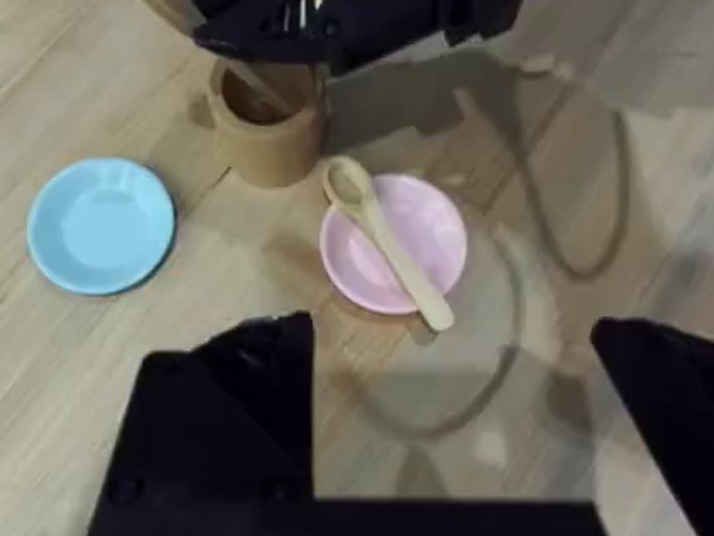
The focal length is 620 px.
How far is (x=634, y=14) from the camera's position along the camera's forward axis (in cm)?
40.3

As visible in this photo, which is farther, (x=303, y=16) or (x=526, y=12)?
(x=526, y=12)

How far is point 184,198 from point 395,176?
12.0 cm

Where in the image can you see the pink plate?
(361, 269)

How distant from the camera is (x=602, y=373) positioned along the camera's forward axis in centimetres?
33.5

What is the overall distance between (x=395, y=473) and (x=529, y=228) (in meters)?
0.154

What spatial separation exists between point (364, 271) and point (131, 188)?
0.138 m

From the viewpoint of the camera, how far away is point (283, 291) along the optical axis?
1.102 ft

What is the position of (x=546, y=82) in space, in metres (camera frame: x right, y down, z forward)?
(0.113, -0.111, 0.385)

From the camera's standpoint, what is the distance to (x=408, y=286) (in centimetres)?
32.7

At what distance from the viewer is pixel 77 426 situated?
307 millimetres

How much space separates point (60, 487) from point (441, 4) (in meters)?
0.282

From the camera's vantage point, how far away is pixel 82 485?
299 mm

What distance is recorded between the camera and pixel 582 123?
37.8cm

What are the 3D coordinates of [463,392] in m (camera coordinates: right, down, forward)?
(0.055, 0.065, 0.327)

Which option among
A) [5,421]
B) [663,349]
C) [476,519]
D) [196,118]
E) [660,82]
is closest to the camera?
[476,519]

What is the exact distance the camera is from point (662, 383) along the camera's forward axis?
5.74 inches

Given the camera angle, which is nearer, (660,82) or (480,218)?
(480,218)
